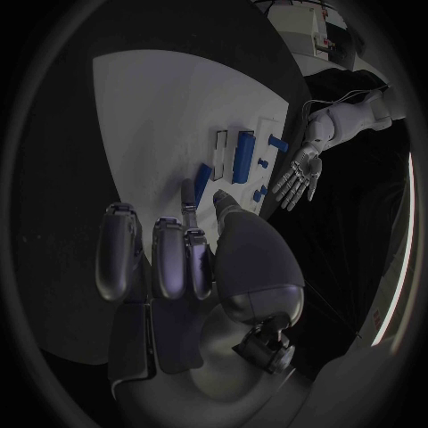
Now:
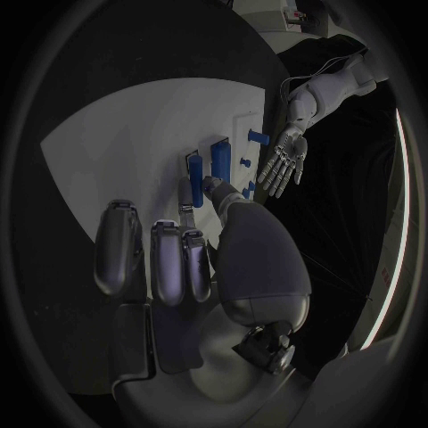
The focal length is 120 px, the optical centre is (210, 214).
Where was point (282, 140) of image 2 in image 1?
[298, 156]
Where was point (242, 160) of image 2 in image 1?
[259, 161]
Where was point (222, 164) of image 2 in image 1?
[246, 151]
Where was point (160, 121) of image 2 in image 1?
[200, 92]
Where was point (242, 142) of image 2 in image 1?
[262, 143]
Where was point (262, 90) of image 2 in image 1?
[286, 103]
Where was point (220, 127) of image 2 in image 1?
[247, 121]
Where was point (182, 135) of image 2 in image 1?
[216, 113]
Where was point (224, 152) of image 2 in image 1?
[249, 141]
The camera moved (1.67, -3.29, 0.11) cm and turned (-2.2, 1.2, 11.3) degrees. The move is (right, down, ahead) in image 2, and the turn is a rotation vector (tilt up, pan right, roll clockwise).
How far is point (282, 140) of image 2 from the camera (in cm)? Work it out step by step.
In image 1: (298, 156)
Lens distortion: too large to triangulate
Depth ≈ 31.4 cm
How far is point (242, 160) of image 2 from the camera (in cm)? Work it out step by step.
In image 1: (259, 161)
Lens distortion: too large to triangulate
Depth ≈ 24.0 cm
